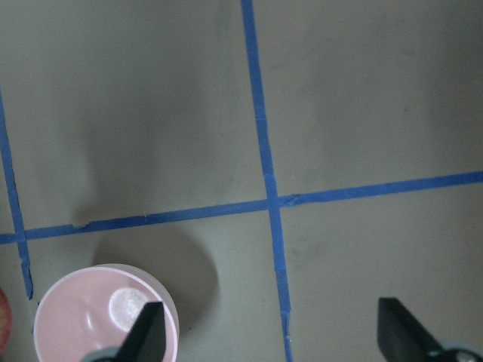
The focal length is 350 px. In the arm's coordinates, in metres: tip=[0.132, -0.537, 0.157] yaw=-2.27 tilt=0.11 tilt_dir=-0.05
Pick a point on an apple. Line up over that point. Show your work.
Apple: pixel (5, 312)
Spot straight below the gripper: (269, 242)
Gap right in the picture ≈ -0.174 m
Gap up in the picture ≈ -0.028 m
Picture right, in the arm's axes = (cos(yaw), sin(yaw)) = (cos(-2.27), sin(-2.27)) = (-0.644, -0.765)
Picture up, in the arm's axes = (-sin(yaw), cos(yaw)) = (0.765, -0.644)
Move = gap right × picture right + gap up × picture up = -0.174 × (-0.644, -0.765) + (-0.028) × (0.765, -0.644) = (0.091, 0.151) m
Target = tip + move = (0.132, -0.537) + (0.091, 0.151) = (0.223, -0.386) m
Distance to move = √(0.091² + 0.151²) = 0.176 m
Already lined up (within 0.02 m)? 0.176 ≥ 0.02, so no
